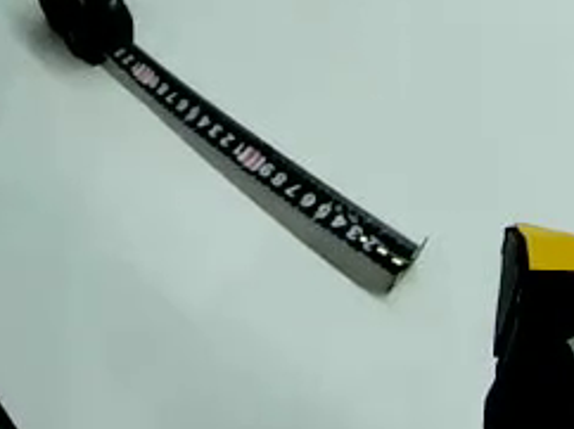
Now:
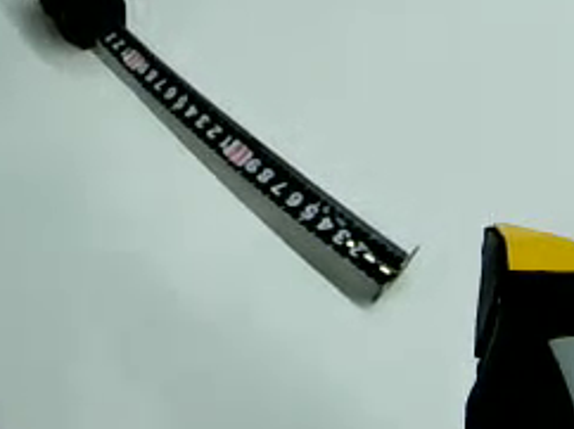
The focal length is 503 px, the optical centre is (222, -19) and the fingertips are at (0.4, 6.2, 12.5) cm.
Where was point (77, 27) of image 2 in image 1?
[86, 43]
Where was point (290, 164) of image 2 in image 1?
[303, 168]
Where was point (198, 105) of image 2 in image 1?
[210, 115]
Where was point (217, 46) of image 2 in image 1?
[221, 56]
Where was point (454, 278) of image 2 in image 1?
[461, 269]
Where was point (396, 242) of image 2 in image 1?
[406, 236]
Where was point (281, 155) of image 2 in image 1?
[293, 160]
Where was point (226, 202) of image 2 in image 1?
[239, 204]
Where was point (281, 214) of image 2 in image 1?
[295, 213]
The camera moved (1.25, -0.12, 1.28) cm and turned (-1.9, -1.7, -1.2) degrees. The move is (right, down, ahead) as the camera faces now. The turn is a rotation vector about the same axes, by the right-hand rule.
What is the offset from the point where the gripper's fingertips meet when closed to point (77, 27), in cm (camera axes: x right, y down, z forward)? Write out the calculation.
In image 1: (86, 43)
Lens distortion: small
Without the rotation = (86, 43) rotated by (1.9, 1.7, 1.2) degrees = (101, 23)
Disparity in x = 101 - 77 = 24 px
Pixels from centre = 101 - 222 = -121 px
Depth = (focal length * move right - pixels from centre * move ahead) / disparity = (503 * 1.25 - (-121) * 1.28) / 24 = (628.75 - (-154.88)) / 24 = 783.63 / 24 = 32.7 cm
Right of the camera: about -9.8 cm
Down from the camera: about 3.1 cm
Offset = (right, down, depth) - fingertips = (-9.8, 3.1, 32.7) - (0.4, 6.2, 12.5) = (-10.2, -3.1, 20.2) cm
Between the fingers? no
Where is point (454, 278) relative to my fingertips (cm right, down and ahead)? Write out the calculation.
In image 1: (461, 269)
Lens distortion: significant, but it mostly cancels in the depth
Without the rotation = (461, 269) rotated by (1.9, 1.7, 1.2) degrees = (469, 256)
Disparity in y = 256 - 278 = -22 px
Pixels from centre = 256 - (-19) = 275 px
Depth = (focal length * move down - pixels from centre * move ahead) / disparity = (503 * (-0.12) - 275 * 1.28) / (-22) = (-60.36 - 352) / (-22) = -412.36 / (-22) = 18.7 cm
Right of the camera: about 10.8 cm
Down from the camera: about 13.9 cm
Offset = (right, down, depth) - fingertips = (10.8, 13.9, 18.7) - (0.4, 6.2, 12.5) = (10.4, 7.7, 6.2) cm
Between the fingers? no
